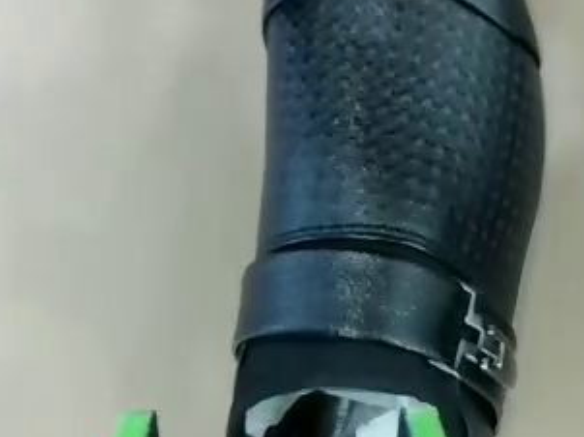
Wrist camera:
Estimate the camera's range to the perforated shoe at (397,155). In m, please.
I'd say 0.180 m.
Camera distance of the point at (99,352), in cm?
About 31.0 cm.
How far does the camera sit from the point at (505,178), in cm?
19.3 cm or so.
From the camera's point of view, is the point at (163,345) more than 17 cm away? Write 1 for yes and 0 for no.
1
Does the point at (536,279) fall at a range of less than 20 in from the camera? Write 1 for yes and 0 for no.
1
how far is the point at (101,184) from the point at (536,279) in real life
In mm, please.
The distance is about 178 mm.
